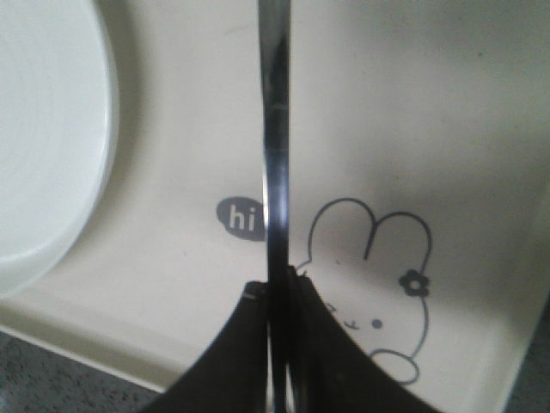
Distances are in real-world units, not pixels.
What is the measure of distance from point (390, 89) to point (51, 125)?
14.8 cm

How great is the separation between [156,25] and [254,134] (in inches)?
2.37

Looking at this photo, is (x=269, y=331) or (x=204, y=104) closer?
(x=269, y=331)

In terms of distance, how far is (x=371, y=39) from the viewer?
16.1cm

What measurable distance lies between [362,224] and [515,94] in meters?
0.07

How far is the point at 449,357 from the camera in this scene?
173 millimetres

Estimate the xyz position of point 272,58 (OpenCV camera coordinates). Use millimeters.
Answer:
(0, -27, 82)

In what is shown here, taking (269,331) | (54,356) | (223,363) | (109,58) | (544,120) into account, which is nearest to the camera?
(223,363)

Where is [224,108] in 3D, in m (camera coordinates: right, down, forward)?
(-0.020, -0.036, 0.176)

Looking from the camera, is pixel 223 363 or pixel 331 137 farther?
pixel 331 137

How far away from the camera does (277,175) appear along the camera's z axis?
0.09 meters

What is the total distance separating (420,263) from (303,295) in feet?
0.28

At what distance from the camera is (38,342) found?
0.701ft

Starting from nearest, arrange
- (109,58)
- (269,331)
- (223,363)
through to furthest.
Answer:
1. (223,363)
2. (269,331)
3. (109,58)

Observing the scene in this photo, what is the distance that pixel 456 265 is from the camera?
167mm

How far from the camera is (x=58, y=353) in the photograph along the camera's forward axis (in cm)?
21.1

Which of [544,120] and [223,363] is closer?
[223,363]

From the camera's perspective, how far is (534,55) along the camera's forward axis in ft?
0.49

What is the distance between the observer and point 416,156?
164mm

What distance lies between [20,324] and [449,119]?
0.735ft

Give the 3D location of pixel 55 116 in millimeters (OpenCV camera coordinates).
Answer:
(-97, -36, 190)

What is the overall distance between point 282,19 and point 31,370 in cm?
22.8

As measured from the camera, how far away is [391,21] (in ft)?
0.52
